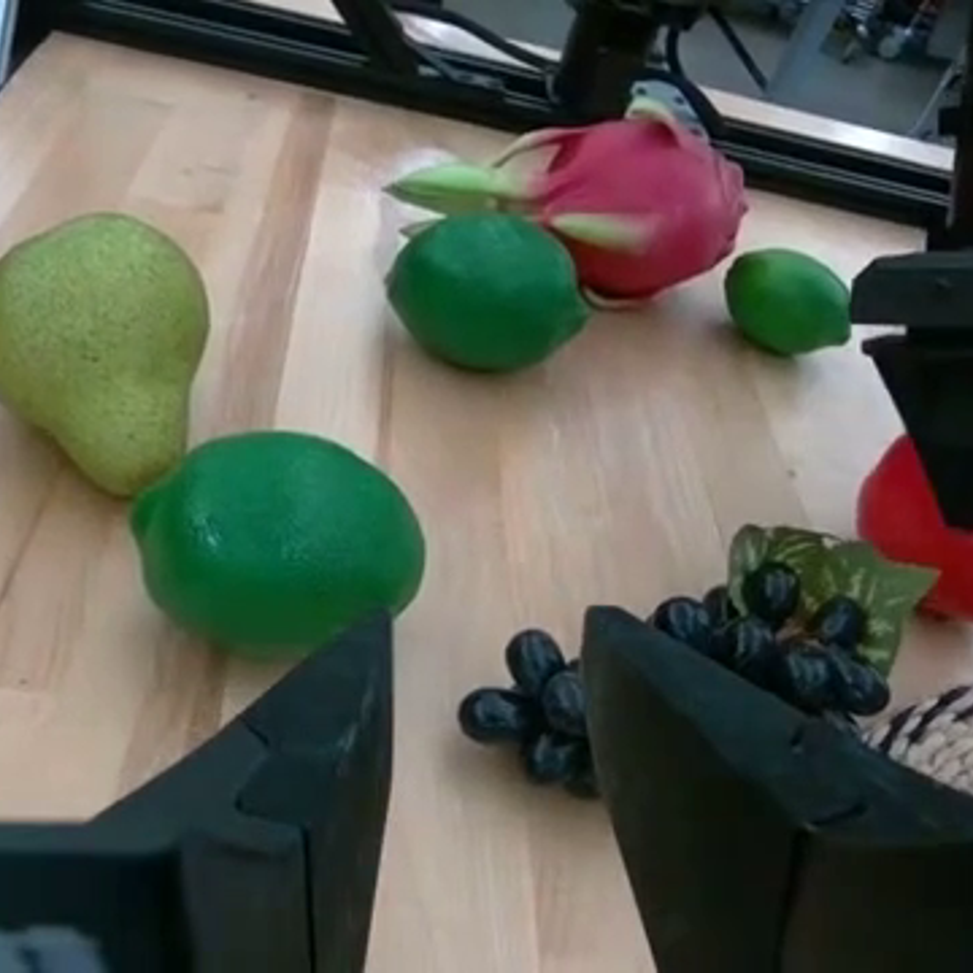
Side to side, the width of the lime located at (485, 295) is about 0.074 metres.
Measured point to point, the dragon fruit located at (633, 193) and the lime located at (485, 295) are 0.107 metres apart.
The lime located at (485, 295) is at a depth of 0.363 metres.
